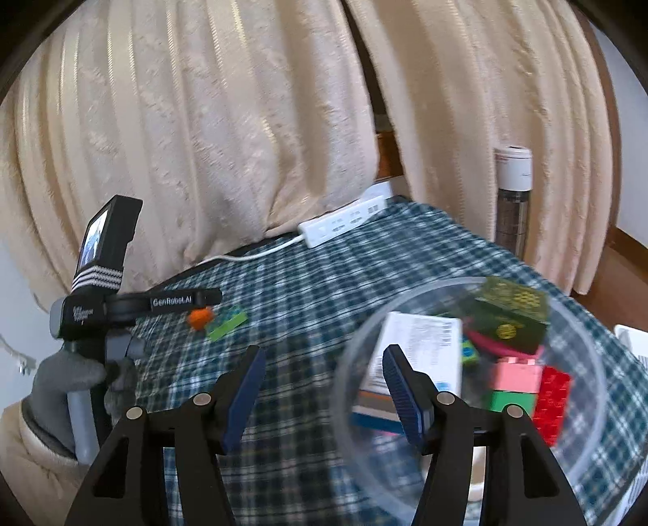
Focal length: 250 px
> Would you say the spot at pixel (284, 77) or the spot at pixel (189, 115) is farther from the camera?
the spot at pixel (284, 77)
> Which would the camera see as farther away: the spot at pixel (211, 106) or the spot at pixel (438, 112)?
the spot at pixel (438, 112)
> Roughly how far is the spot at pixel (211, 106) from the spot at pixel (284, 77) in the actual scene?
16.8cm
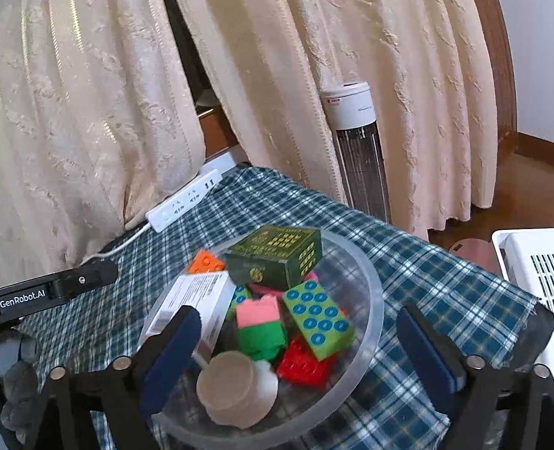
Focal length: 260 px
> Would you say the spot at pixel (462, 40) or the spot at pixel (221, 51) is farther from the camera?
the spot at pixel (462, 40)
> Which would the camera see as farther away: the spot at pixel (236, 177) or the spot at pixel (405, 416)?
the spot at pixel (236, 177)
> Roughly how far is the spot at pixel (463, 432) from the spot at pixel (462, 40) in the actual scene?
128.5cm
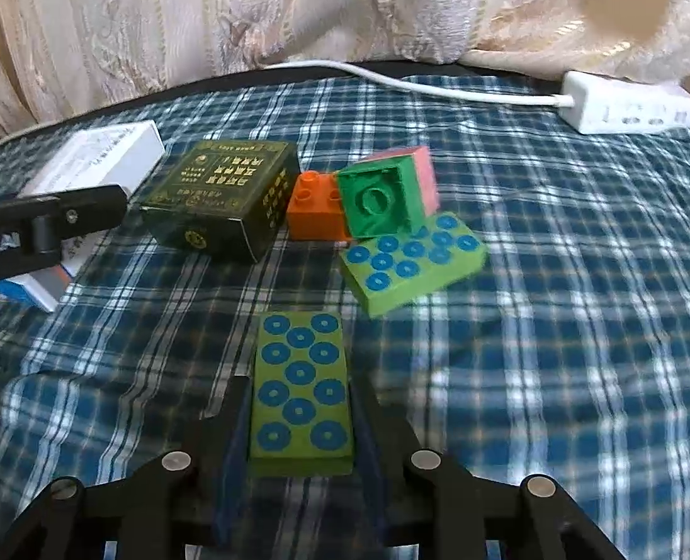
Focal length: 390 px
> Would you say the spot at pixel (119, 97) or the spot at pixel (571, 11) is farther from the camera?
the spot at pixel (119, 97)
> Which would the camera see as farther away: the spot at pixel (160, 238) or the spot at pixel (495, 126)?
the spot at pixel (495, 126)
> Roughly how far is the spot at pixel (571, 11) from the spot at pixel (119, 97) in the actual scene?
51.8cm
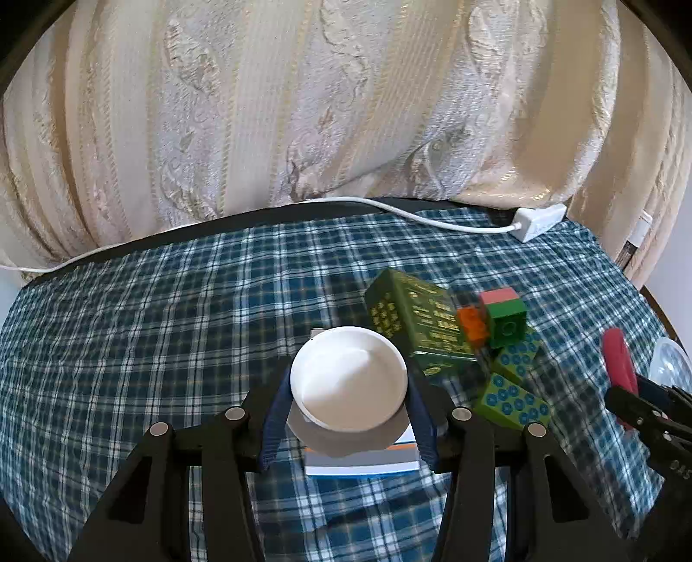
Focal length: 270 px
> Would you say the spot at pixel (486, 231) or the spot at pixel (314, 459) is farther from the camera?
the spot at pixel (486, 231)
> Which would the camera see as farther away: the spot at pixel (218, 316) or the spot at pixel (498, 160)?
the spot at pixel (498, 160)
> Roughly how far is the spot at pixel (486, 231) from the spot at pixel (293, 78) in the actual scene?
29.7cm
